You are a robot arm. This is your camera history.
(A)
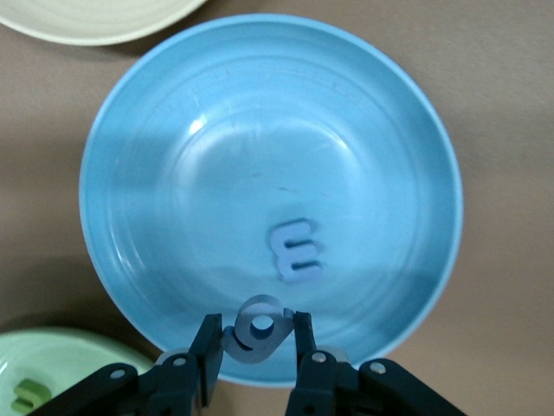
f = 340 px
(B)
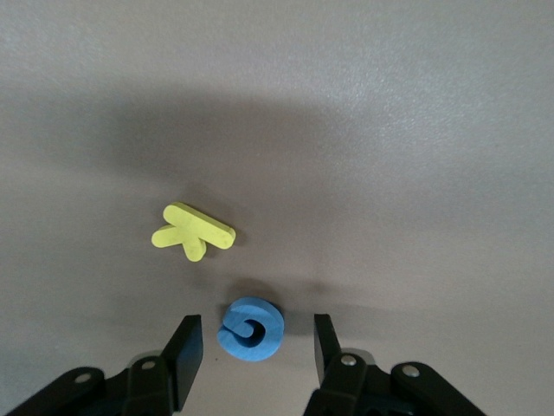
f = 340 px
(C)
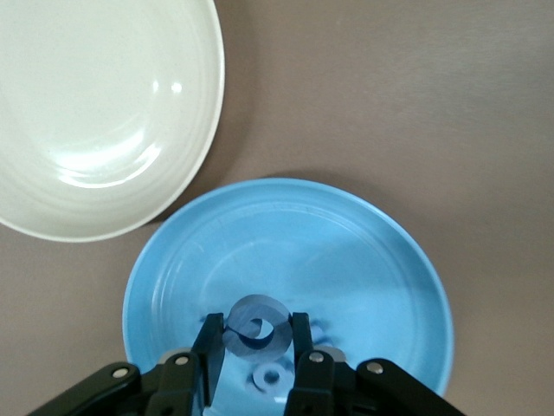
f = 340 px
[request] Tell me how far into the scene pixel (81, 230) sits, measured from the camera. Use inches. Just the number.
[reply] 8.3
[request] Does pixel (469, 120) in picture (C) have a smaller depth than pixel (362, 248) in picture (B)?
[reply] no
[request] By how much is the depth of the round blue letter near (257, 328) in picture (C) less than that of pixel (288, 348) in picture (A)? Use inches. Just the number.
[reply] 2.2
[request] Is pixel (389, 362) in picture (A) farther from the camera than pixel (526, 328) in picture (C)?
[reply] no
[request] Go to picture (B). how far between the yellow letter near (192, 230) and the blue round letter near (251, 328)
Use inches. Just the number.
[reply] 2.2
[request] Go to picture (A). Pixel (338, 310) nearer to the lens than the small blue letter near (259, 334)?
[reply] no
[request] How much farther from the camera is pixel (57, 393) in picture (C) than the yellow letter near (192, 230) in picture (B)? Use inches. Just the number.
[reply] 4.4
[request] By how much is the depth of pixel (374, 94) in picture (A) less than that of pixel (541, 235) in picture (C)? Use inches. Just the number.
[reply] 1.3
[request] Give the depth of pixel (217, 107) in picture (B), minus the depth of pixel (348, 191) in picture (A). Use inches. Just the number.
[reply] -1.8
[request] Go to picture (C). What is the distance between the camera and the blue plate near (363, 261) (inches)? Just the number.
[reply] 8.2
